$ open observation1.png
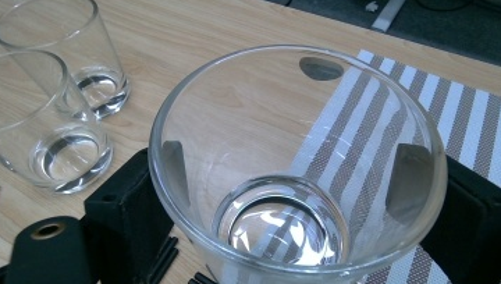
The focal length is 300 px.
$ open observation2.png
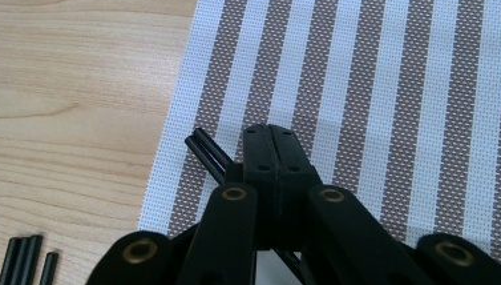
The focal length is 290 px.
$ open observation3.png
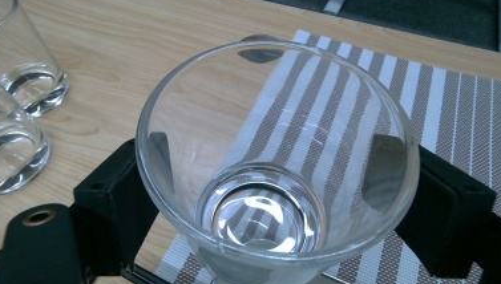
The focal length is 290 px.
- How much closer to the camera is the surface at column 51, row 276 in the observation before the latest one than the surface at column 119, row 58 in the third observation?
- 169mm
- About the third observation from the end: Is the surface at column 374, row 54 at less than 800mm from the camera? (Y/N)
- Y
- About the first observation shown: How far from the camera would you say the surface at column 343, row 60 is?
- About 88mm
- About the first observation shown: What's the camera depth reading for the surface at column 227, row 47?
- About 337mm
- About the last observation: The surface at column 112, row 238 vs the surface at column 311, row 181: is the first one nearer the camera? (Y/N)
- Y
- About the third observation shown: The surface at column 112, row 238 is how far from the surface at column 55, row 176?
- About 199mm
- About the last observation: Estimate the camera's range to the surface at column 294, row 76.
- About 97mm
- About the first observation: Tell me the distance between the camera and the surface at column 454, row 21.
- About 1394mm
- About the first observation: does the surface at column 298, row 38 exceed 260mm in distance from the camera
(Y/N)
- Y
